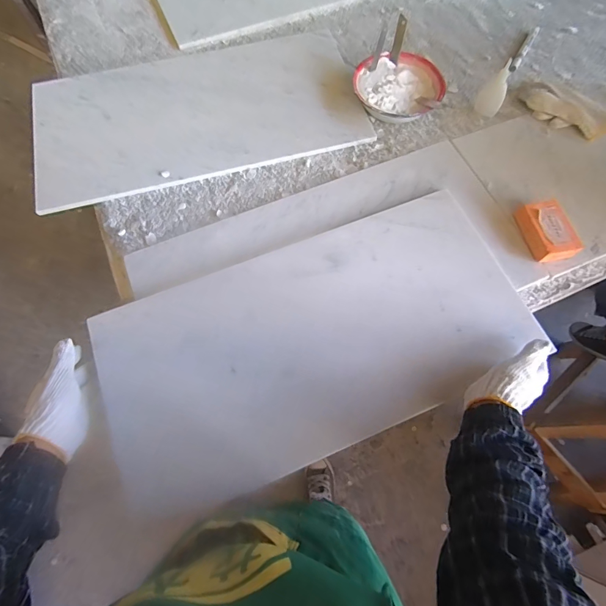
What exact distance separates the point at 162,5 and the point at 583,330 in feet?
4.704

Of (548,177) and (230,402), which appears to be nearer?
(230,402)

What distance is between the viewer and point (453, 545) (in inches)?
12.55

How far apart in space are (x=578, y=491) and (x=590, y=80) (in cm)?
100.6

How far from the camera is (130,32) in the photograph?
2.499 ft

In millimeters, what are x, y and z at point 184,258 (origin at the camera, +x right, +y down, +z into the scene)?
(-192, -72, 574)

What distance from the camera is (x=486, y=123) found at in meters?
0.672

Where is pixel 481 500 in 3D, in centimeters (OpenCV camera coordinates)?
(16.9, 18.7, 33.7)

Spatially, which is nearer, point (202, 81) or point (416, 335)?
point (416, 335)

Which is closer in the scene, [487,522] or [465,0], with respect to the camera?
[487,522]

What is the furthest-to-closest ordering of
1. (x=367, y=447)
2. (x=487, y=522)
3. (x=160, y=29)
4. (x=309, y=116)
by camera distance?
1. (x=367, y=447)
2. (x=160, y=29)
3. (x=309, y=116)
4. (x=487, y=522)

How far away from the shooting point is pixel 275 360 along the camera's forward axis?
500 millimetres

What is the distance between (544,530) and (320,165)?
0.583 m

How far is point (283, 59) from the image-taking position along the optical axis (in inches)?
27.66

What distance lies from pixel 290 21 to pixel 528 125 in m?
0.536

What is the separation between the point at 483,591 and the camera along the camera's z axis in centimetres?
26.4

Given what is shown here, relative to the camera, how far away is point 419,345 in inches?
19.86

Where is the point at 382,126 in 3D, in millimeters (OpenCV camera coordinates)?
(149, -332, 669)

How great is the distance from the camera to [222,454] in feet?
1.515

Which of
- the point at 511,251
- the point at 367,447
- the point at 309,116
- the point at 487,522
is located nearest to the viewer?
the point at 487,522

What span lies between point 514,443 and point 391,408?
0.477 feet

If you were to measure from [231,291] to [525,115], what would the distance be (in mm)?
635

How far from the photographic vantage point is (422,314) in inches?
20.40
